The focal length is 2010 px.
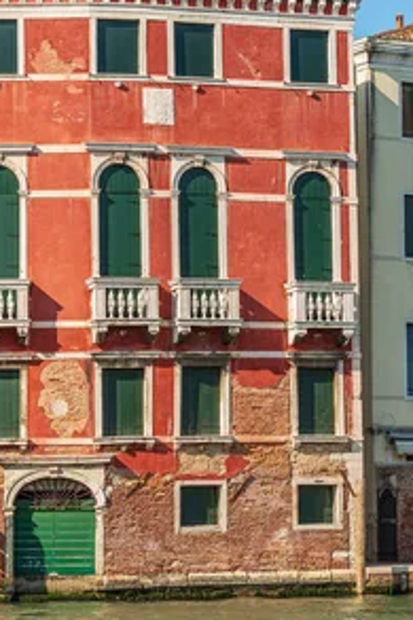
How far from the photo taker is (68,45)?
35.8 meters

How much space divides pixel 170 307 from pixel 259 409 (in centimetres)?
250

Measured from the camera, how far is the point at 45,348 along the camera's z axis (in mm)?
35312

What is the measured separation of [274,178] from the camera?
120 ft

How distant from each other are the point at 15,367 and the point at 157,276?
3.03 meters

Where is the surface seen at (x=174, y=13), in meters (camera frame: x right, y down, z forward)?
(-0.57, -5.34, 36.25)

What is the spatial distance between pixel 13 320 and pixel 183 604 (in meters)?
5.72

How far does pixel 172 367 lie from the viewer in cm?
3586

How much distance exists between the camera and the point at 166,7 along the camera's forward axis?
119 feet

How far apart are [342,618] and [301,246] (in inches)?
334

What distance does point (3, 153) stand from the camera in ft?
117

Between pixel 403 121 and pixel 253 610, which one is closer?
pixel 253 610

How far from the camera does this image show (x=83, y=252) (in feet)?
117

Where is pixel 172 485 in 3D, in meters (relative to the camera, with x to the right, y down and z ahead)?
(-0.60, 3.13, 35.74)

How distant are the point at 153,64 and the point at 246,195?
2899mm

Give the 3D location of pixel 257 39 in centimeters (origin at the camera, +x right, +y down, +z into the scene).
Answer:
(93, -496, 3685)

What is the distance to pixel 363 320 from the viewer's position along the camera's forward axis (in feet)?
126

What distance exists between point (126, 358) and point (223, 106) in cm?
499

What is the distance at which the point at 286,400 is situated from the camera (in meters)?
36.6
